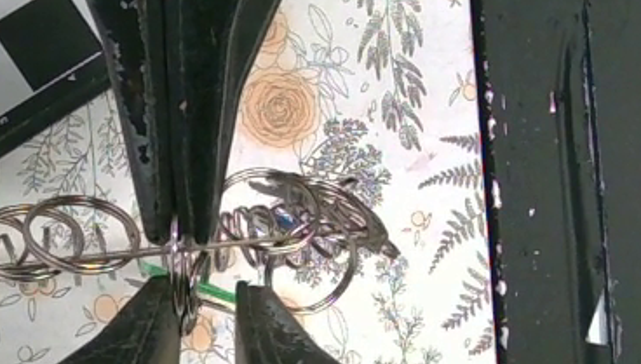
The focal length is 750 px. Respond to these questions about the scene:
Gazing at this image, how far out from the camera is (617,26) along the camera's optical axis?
43.6cm

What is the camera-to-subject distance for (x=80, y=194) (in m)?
0.338

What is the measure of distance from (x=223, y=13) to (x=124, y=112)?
0.080 ft

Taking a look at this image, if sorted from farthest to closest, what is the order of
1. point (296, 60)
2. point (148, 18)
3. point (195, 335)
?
1. point (296, 60)
2. point (195, 335)
3. point (148, 18)

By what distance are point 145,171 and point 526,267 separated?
31.8cm

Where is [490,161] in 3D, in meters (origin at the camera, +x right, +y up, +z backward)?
(0.087, 0.010, -0.407)

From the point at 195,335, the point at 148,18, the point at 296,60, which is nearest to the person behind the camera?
the point at 148,18

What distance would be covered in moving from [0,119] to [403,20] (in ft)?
0.684

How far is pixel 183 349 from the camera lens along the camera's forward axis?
34.7 cm

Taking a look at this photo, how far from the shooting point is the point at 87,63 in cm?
32.7

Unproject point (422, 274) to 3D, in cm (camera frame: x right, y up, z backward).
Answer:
(5.0, -4.7, -38.9)

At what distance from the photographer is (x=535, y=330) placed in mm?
405

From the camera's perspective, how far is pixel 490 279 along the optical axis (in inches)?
15.91

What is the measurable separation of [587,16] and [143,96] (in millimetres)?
368

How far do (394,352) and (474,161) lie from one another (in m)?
0.108

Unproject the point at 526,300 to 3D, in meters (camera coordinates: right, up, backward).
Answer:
(0.105, -0.062, -0.405)

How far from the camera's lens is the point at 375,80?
392 mm

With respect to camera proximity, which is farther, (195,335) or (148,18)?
(195,335)

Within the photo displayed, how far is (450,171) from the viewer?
39.9cm

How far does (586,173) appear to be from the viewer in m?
0.423

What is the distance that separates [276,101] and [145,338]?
276 mm
